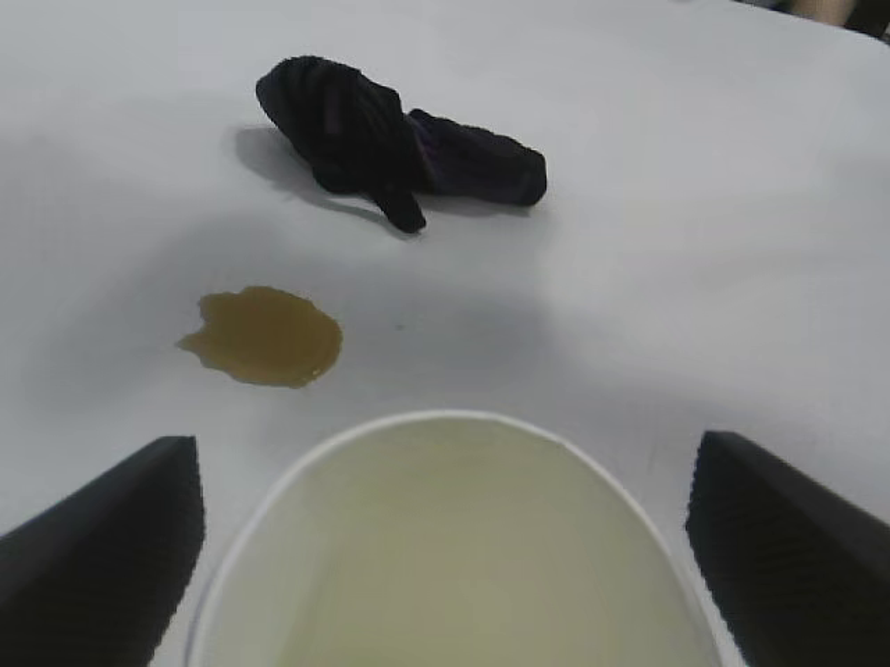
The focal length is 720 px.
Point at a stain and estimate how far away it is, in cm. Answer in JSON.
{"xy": [266, 336], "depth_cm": 21.8}
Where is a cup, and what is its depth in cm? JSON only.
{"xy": [459, 582], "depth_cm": 14.5}
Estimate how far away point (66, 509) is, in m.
0.093
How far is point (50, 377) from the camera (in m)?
0.198
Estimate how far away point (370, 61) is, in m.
0.377
